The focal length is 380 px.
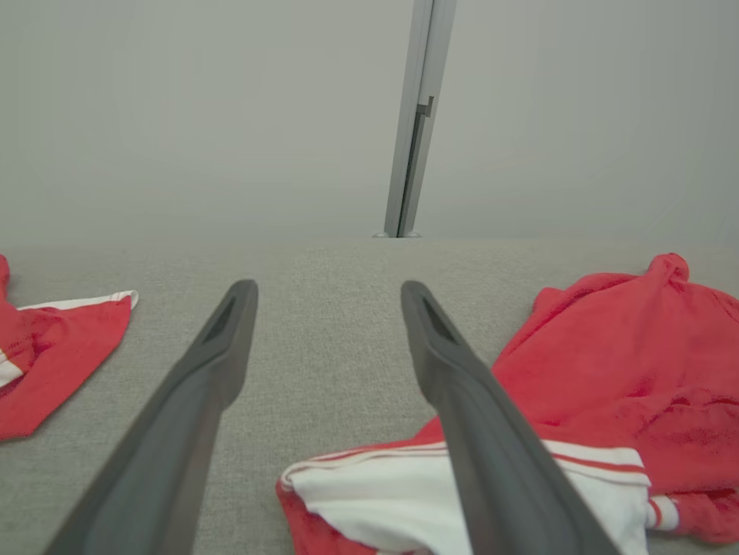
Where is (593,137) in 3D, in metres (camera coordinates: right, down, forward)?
(0.434, -0.272, 0.748)

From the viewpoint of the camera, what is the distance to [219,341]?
0.265ft

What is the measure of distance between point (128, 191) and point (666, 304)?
76.2 centimetres

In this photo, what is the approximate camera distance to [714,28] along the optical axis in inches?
26.61

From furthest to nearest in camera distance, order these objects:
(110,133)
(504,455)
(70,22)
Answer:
(110,133)
(70,22)
(504,455)

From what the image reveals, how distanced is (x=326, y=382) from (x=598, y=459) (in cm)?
14.6

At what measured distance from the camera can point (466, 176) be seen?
0.74 m

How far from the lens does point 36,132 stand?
1.822ft

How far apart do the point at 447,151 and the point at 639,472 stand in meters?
0.63

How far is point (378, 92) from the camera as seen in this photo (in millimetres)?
634

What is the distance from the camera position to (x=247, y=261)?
37.3 centimetres

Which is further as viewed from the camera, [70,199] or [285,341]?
[70,199]

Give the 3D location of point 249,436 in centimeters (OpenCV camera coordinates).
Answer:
(-6.6, 8.8, 20.4)

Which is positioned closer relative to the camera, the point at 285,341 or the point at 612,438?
the point at 612,438

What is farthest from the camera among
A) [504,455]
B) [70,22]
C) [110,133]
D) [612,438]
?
[110,133]

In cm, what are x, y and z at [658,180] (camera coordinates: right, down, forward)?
(61.5, -20.6, 82.6)

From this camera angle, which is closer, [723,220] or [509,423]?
[509,423]

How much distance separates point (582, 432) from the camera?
0.19 metres

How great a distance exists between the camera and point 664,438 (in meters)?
0.20

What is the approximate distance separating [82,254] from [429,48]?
59.1 centimetres

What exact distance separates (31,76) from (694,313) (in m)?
0.89

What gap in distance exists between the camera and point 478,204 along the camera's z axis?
782 millimetres

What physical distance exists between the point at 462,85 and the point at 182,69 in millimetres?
464
